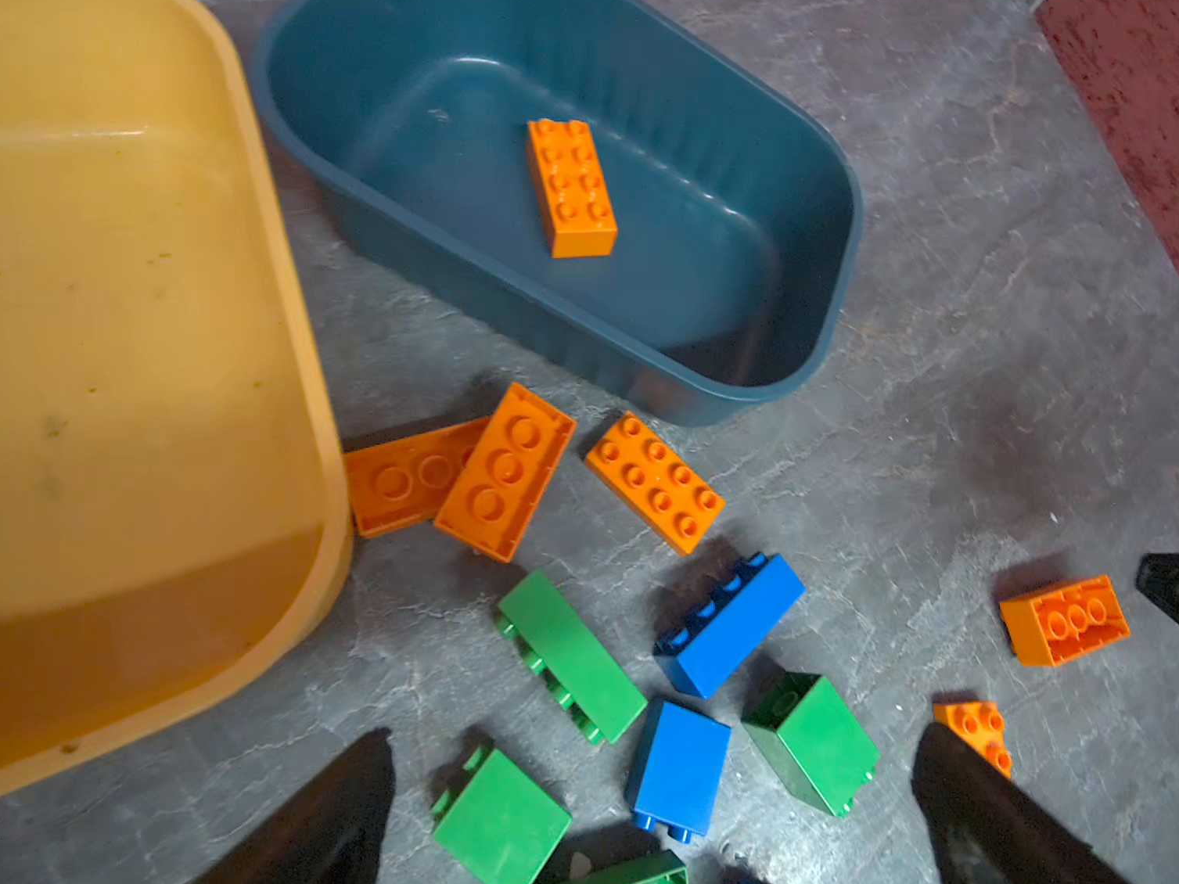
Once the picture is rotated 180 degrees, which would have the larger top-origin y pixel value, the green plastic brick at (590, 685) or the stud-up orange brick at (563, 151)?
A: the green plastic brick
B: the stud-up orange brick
B
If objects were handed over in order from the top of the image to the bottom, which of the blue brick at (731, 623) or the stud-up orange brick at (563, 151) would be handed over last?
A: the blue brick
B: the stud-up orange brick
A
